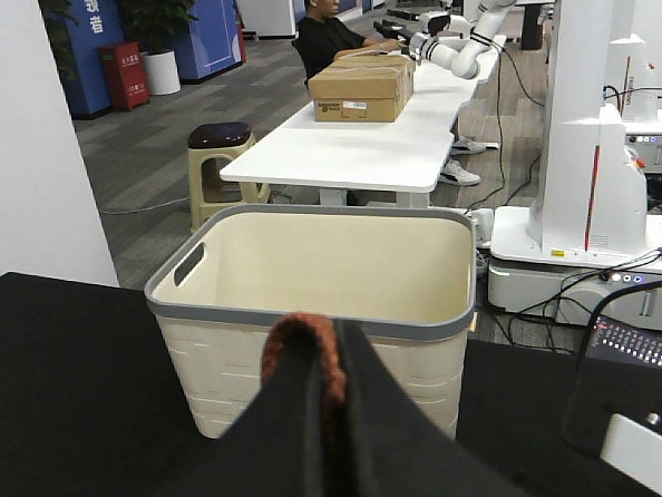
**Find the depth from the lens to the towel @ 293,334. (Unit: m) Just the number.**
0.11

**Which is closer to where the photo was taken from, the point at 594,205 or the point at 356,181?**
point at 356,181

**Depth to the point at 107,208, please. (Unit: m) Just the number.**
3.37

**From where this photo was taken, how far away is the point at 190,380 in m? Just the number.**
0.65

